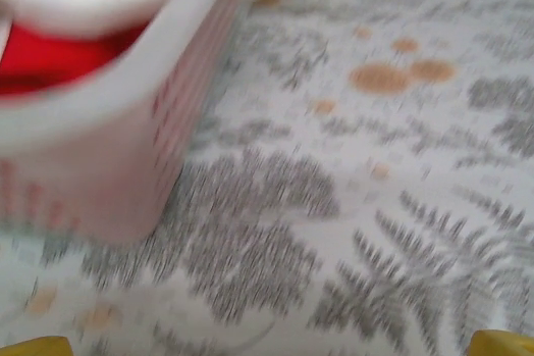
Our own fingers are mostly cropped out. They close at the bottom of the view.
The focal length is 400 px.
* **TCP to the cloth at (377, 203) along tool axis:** 11.7 cm.
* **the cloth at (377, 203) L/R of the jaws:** Right.
